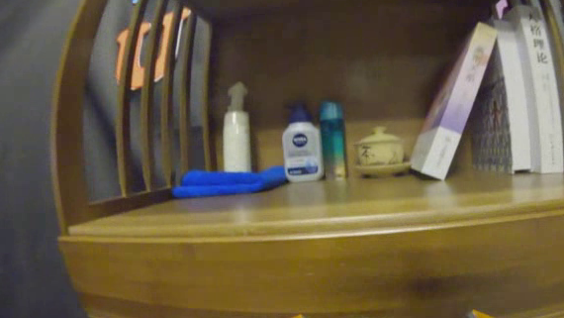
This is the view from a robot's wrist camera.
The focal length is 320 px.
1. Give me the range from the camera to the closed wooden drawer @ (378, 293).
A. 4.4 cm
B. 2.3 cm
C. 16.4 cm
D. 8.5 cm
C. 16.4 cm
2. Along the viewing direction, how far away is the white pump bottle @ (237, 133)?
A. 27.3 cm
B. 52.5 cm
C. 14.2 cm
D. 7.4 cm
B. 52.5 cm
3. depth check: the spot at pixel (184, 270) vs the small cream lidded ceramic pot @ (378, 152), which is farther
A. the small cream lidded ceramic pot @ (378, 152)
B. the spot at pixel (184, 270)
A. the small cream lidded ceramic pot @ (378, 152)
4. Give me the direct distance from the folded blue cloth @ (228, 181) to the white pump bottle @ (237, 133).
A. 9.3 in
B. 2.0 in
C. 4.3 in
C. 4.3 in
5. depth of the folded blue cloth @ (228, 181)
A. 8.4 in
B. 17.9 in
B. 17.9 in
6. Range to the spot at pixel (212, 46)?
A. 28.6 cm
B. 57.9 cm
B. 57.9 cm
